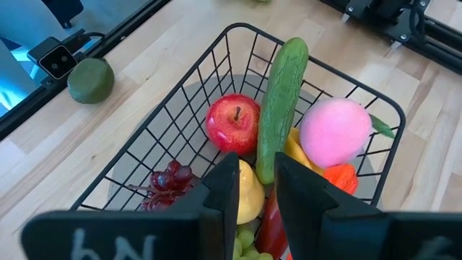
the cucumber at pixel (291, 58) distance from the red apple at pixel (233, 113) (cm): 9
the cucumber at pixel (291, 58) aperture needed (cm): 4
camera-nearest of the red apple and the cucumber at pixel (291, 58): cucumber
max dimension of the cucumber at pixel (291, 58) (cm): 16
